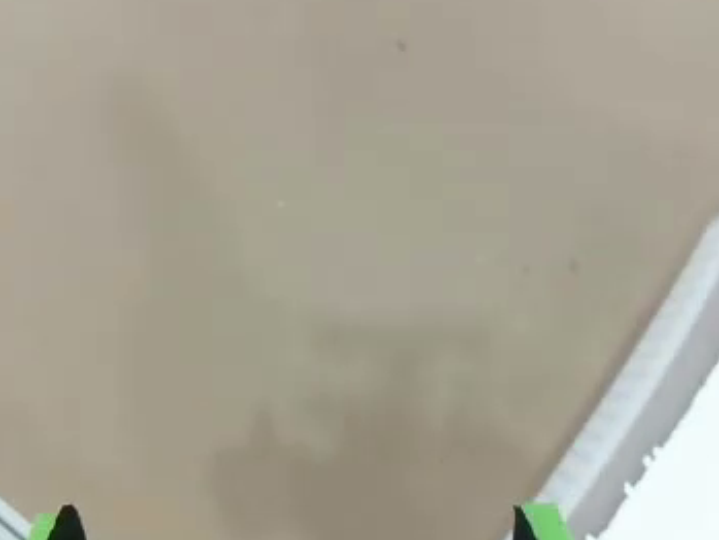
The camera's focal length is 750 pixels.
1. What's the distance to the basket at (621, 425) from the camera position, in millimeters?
Depth: 317 millimeters.
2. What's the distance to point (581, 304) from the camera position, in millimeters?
Depth: 391 millimeters.
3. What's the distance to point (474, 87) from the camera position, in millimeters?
Depth: 406 millimeters.
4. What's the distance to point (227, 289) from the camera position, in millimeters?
Depth: 396 millimeters.
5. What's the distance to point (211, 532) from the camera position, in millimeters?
Depth: 381 millimeters.
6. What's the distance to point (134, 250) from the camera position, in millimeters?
Depth: 400 millimeters.
